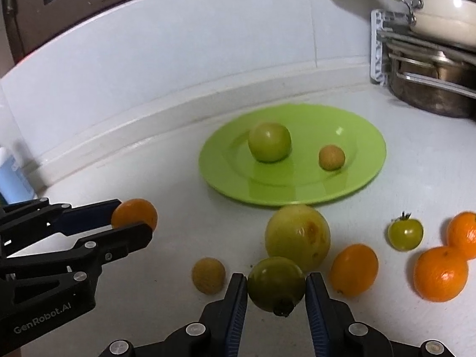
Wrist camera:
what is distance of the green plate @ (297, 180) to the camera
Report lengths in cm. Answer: ~26.7 cm
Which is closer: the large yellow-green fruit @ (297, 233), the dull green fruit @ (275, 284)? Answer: the dull green fruit
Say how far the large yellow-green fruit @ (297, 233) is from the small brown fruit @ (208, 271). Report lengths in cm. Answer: ~7.0 cm
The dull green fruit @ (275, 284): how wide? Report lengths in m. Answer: ~0.027 m
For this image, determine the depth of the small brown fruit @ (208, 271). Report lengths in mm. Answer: ~179 mm
